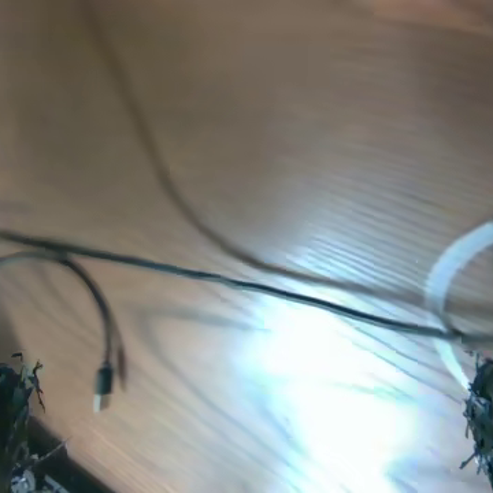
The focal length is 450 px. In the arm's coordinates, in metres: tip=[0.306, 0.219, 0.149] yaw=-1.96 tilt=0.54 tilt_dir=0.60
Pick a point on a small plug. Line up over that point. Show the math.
Small plug: at (107, 371)
Where the gripper would land: (375, 272)
Error right in the picture ≈ -0.196 m
Error up in the picture ≈ -0.098 m
Picture right, in the arm's axes = (cos(yaw), sin(yaw)) = (cos(-1.96), sin(-1.96)) = (-0.379, -0.925)
Picture up, in the arm's axes = (-sin(yaw), cos(yaw)) = (0.925, -0.379)
Move = error right * picture right + error up * picture up = -0.196 * (-0.379, -0.925) + (-0.098) * (0.925, -0.379) = (-0.016, 0.218) m
Goal = tip + move = (0.306, 0.219) + (-0.016, 0.218) = (0.290, 0.437) m
Length of the move = sqrt((-0.016)^2 + 0.218^2) = 0.219 m
Lined up already (within 0.02 m)? 0.219 >= 0.02, so no
